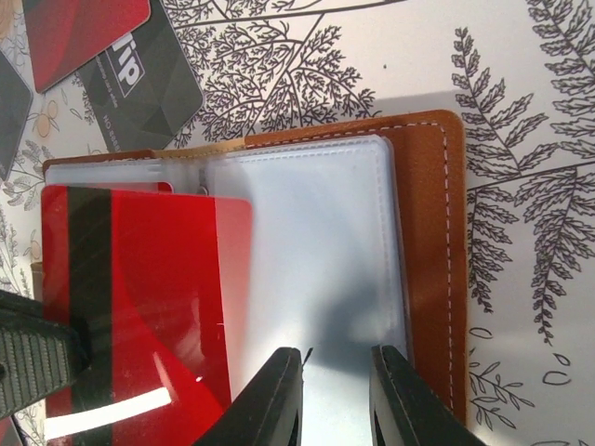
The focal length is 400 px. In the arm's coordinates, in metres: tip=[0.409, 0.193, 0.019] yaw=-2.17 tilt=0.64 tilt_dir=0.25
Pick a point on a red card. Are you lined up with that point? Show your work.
Red card: at (141, 248)
Going straight down, the gripper lands at: (347, 364)
Gap right in the image: about -0.049 m
Gap up in the image: about 0.028 m
Image right, in the arm's axes = (cos(yaw), sin(yaw)) = (cos(-2.17), sin(-2.17)) = (-0.564, -0.826)
Image up, in the arm's axes = (-sin(yaw), cos(yaw)) = (0.826, -0.564)
Move = gap right * image right + gap up * image up = -0.049 * (-0.564, -0.826) + 0.028 * (0.826, -0.564) = (0.051, 0.025) m
Target = tip + move = (0.409, 0.193) + (0.051, 0.025) = (0.460, 0.218) m
Length of the move = sqrt(0.051^2 + 0.025^2) = 0.057 m
Lined up (within 0.02 m)? 0.057 >= 0.02, so no
